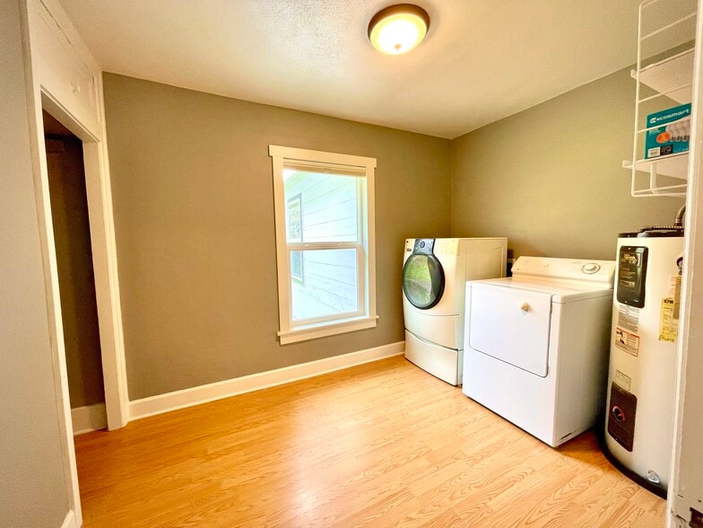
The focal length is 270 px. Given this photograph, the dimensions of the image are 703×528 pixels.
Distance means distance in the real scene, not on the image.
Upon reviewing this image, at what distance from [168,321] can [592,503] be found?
265cm

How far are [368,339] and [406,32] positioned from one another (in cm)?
238

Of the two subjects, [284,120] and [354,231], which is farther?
[354,231]

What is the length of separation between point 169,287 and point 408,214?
2238mm

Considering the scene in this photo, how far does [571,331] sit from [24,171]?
2608 millimetres

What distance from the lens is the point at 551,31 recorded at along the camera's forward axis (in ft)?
4.82

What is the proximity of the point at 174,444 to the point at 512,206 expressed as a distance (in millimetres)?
3186

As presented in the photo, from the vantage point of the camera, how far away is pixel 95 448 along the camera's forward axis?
1.63 m

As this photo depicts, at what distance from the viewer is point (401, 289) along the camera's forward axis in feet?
9.44

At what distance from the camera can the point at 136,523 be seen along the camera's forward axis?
1.20 meters

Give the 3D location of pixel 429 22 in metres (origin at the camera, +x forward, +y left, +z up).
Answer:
(1.37, -0.39, 1.23)

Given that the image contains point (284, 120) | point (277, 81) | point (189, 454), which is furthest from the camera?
point (284, 120)

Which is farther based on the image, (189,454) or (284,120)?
(284,120)

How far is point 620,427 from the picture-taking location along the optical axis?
56.3 inches

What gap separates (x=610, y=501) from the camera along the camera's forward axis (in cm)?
126

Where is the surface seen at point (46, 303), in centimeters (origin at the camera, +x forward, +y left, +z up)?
(107, 122, -16)

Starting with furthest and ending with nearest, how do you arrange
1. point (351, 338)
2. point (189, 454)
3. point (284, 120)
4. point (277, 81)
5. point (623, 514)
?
point (351, 338) → point (284, 120) → point (277, 81) → point (189, 454) → point (623, 514)

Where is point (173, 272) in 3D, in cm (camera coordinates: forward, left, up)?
(196, 130, -6)

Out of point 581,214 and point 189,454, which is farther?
point 581,214

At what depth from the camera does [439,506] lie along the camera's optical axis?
1.25m

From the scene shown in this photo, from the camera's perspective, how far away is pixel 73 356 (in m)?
1.76

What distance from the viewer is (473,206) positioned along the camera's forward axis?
9.40 ft

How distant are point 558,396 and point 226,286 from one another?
231 centimetres
